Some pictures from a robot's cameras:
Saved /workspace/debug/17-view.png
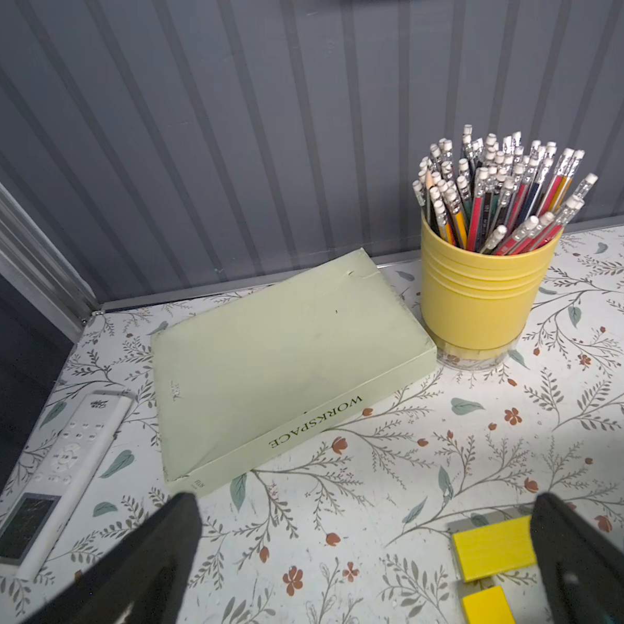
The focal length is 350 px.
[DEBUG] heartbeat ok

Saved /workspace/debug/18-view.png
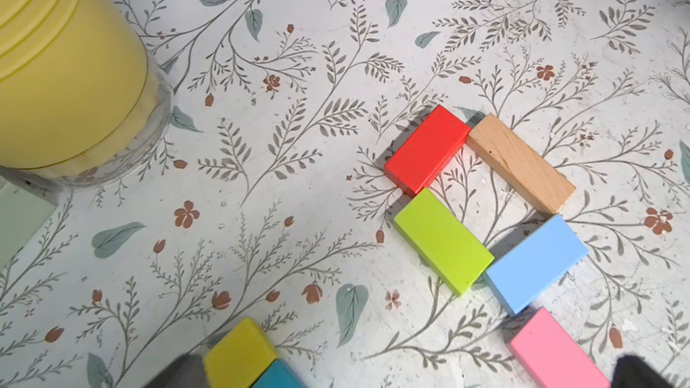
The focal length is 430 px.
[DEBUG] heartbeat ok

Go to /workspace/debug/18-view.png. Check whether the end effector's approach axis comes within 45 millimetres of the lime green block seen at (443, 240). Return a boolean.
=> false
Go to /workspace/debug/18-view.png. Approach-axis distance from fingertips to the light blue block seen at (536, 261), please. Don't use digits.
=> one hundred thirty-seven millimetres
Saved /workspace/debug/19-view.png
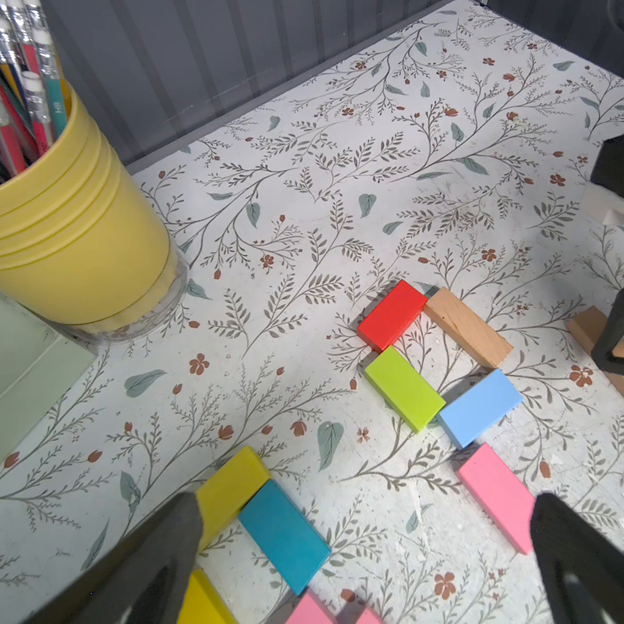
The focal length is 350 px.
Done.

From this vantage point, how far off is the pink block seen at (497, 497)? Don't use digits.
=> two hundred thirty-four millimetres
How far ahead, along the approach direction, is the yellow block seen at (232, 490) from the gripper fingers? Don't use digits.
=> ninety-nine millimetres
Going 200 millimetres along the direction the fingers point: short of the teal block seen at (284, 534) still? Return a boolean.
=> false
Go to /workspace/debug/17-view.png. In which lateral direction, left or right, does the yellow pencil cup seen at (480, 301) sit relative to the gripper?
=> right
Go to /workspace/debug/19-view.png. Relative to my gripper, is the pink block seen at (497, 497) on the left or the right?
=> right
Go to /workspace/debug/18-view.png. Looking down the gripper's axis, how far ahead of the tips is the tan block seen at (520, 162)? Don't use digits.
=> one hundred eighty-eight millimetres
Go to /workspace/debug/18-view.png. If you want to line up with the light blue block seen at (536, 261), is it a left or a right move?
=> right
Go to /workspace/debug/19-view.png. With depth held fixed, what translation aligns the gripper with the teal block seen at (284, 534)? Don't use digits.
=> left: fifty-one millimetres, then down: one hundred thirty-six millimetres
